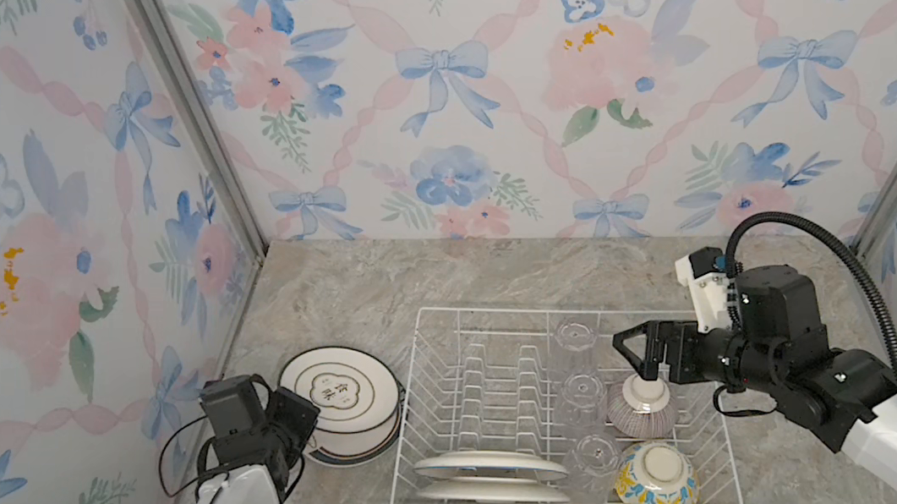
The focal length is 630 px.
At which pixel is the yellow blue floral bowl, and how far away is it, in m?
(655, 481), 0.852 m
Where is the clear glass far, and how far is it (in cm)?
(574, 335), 96.1 cm
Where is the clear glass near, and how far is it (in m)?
(582, 466), 0.817 m
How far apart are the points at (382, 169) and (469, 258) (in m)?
0.23
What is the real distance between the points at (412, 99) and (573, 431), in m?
0.58
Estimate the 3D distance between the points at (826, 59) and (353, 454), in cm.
93.4
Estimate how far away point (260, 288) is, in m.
1.17
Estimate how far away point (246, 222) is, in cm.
118.4
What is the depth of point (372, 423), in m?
0.92
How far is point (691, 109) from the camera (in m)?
1.04
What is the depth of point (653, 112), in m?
1.04
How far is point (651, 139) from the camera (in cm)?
107.6
